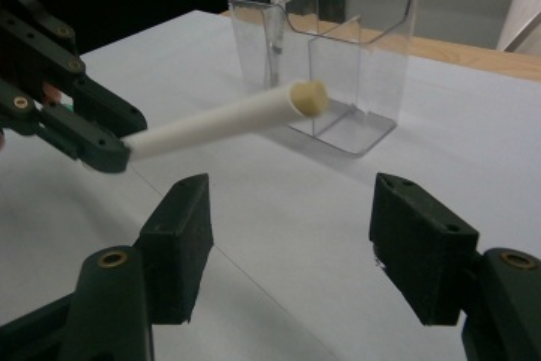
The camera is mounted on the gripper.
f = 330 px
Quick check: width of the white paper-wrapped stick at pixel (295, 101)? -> A gripper closing on the white paper-wrapped stick at pixel (295, 101) needs an opening of about 1.1 centimeters.
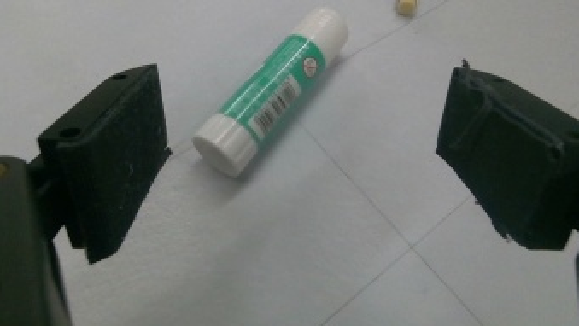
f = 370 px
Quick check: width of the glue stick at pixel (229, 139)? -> A gripper closing on the glue stick at pixel (229, 139) needs an opening of about 2.1 centimeters.
